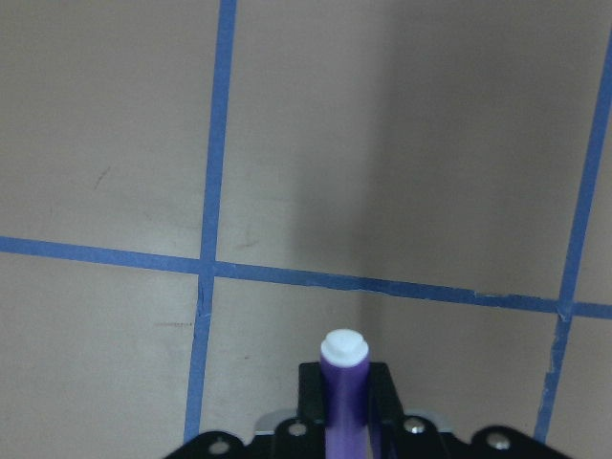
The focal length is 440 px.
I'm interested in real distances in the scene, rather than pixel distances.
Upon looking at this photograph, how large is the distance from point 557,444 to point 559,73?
0.823 ft

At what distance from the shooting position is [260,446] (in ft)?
0.343

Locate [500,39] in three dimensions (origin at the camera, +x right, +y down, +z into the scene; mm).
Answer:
(118, -118, 273)

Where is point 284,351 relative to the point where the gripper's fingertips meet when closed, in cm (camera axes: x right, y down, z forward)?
(-2.8, 2.3, 13.5)

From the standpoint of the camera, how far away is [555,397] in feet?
0.999

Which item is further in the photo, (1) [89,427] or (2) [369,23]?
(1) [89,427]

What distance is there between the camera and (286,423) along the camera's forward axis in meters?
0.116

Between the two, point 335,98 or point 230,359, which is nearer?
point 335,98

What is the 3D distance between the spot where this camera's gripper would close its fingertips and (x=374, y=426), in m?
0.050

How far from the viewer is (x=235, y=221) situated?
0.284 meters

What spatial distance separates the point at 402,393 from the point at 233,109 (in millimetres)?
217

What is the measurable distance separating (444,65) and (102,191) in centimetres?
22.7

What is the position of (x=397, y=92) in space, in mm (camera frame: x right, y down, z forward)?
(55, -86, 276)

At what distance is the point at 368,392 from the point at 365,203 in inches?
6.46

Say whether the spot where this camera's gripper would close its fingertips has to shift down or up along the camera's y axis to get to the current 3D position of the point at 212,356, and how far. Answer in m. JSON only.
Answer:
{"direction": "down", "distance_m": 0.026}

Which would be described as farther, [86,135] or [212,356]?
[212,356]

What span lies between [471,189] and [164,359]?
0.751 ft

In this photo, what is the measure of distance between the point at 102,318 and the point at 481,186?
26.0 centimetres

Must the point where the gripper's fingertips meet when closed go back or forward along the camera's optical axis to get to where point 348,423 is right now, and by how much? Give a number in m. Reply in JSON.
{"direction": "back", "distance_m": 0.044}

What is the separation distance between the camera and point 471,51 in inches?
10.76

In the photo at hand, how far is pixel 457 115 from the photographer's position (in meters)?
0.278

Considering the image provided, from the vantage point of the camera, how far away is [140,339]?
11.49 inches

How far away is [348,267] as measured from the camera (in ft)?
0.949

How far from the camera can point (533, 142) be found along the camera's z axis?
28.1cm

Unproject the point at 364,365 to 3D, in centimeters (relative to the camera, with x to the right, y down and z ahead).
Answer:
(1.8, 4.3, 14.0)
